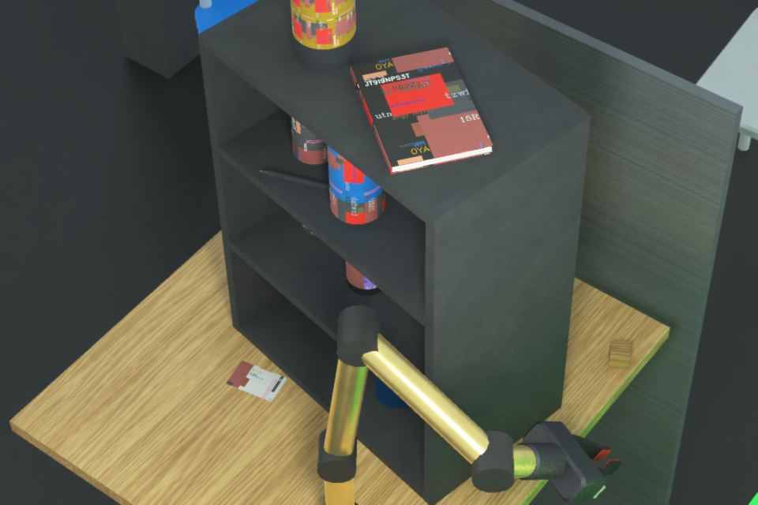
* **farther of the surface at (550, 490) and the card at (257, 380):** The surface at (550, 490)
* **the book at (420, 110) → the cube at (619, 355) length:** 0.71 m
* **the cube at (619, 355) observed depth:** 2.88 m
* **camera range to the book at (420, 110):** 2.37 m
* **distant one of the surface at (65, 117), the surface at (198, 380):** The surface at (65, 117)
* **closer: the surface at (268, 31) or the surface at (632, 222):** The surface at (268, 31)
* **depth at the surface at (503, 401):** 2.69 m
